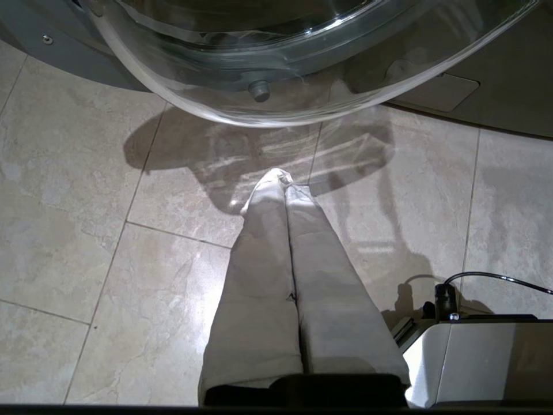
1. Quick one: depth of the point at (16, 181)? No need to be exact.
0.77 metres.
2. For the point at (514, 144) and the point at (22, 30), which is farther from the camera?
The point at (514, 144).
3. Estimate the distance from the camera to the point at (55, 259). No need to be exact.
0.74 metres.
